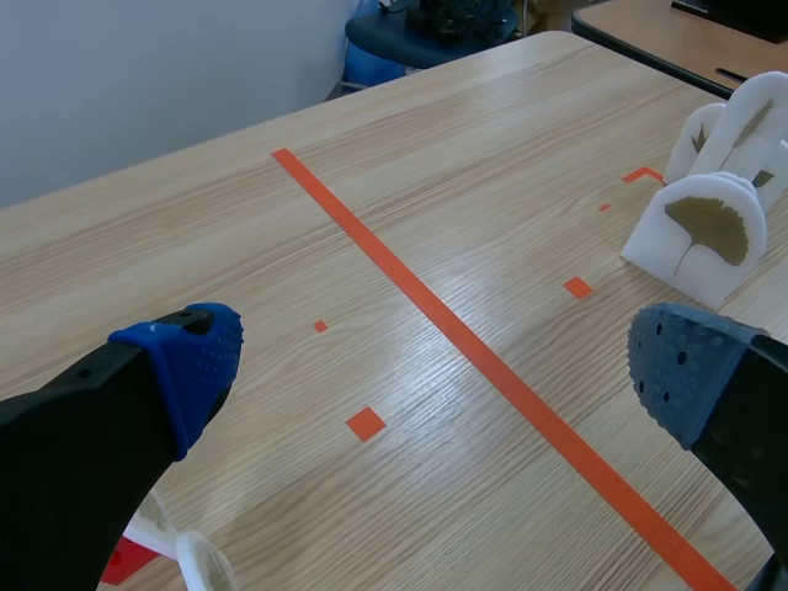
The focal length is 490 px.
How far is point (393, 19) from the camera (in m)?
1.540
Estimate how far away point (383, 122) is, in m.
0.575
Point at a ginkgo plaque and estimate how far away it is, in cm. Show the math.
Pixel: (708, 229)
Edge pixels: (673, 286), (734, 177)
Apparent size = sqrt((734 - 673)**2 + (286 - 177)**2) = 125 px
Actual size ~ 10.1 cm
Depth = focal length * actual size / apparent size = 490 * 10.1 / 125 = 39.6 cm
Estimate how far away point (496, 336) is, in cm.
37.6
